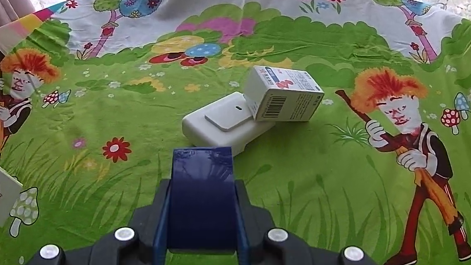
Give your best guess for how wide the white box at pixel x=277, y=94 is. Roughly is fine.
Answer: 2 inches or so.
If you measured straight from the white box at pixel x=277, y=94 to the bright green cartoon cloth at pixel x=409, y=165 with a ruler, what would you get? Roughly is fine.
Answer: roughly 6 inches
